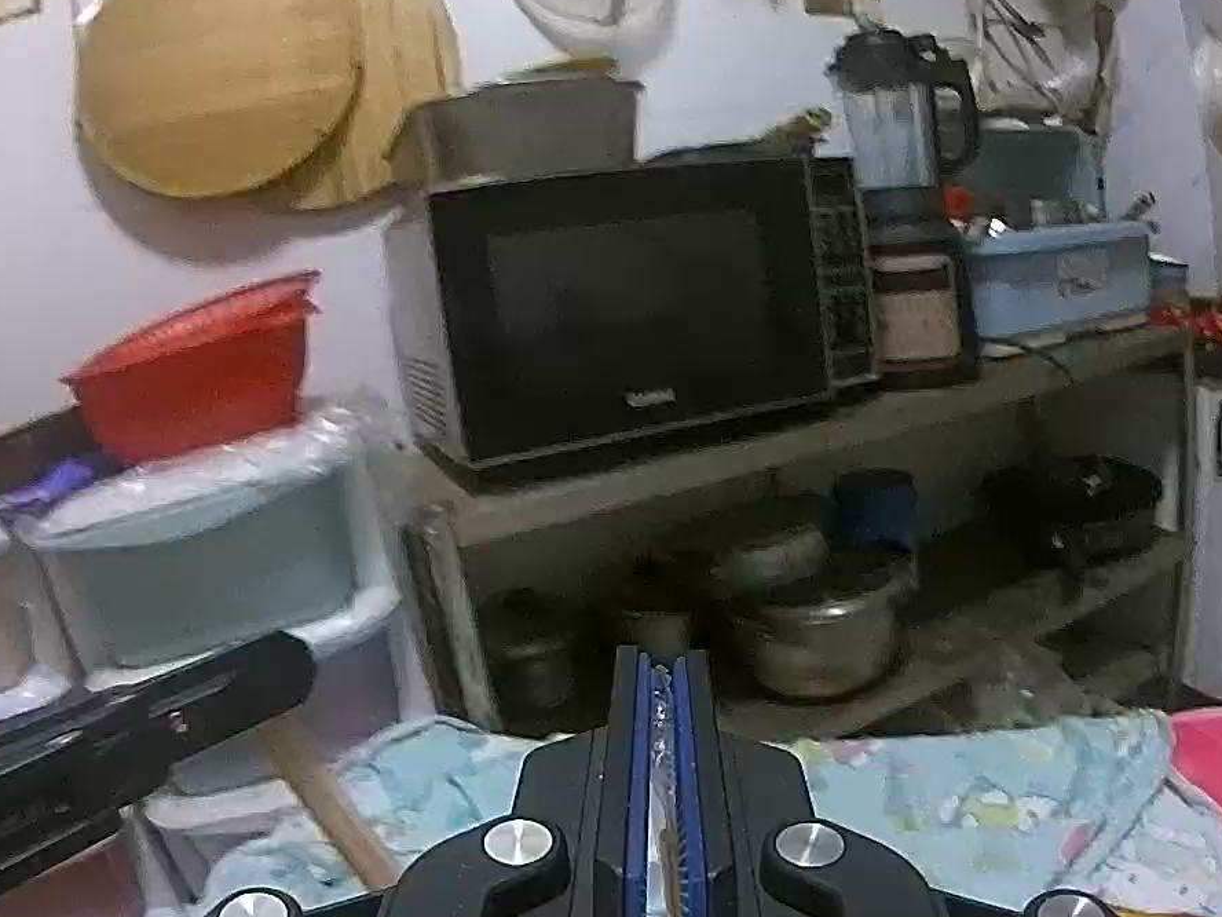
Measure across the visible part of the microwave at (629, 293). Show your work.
Physical size ≈ 25.5 cm
Edges: (615, 170), (647, 438)
Size in the image = √((647 - 615)² + (438 - 170)²) = 270 px
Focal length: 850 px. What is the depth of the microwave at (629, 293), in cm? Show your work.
Distance = focal length × physical size / size in the image = 850 × 25.5 / 270 = 80.3 cm
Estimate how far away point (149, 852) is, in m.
0.745
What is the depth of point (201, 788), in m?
0.744
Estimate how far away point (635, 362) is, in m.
0.792
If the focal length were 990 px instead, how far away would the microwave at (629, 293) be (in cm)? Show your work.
Distance = focal length × physical size / size in the image = 990 × 25.5 / 270 = 93.5 cm
